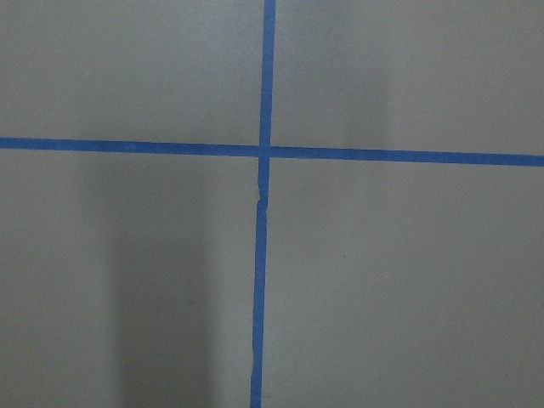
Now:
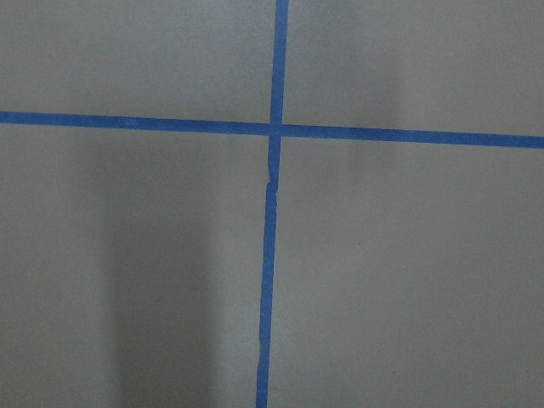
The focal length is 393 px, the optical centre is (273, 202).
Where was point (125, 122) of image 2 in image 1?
[125, 147]
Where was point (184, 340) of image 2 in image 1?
[182, 350]
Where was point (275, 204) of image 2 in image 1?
[266, 220]
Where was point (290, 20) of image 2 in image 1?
[276, 52]
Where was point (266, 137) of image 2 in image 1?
[256, 158]
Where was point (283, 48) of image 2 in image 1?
[270, 76]
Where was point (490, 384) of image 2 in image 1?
[473, 389]
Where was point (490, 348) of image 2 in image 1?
[471, 354]
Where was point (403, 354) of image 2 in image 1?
[389, 361]
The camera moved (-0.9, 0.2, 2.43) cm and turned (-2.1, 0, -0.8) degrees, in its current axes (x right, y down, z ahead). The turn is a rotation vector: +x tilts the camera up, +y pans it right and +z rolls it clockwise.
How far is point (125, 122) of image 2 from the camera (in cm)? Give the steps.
In image 1: (125, 147)
Lens distortion: small
Without the rotation = (125, 147) rotated by (2.1, 0, 0.8) degrees = (125, 130)
Disparity in y = 130 - 122 = 8 px, too small to triangulate
Estimated depth ~ 32.8 cm
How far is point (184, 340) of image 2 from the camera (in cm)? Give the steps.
In image 1: (182, 350)
Lens distortion: small
Without the rotation = (182, 350) rotated by (2.1, 0, 0.8) degrees = (181, 333)
Disparity in y = 333 - 340 = -7 px, too small to triangulate
Estimated depth ~ 34.4 cm
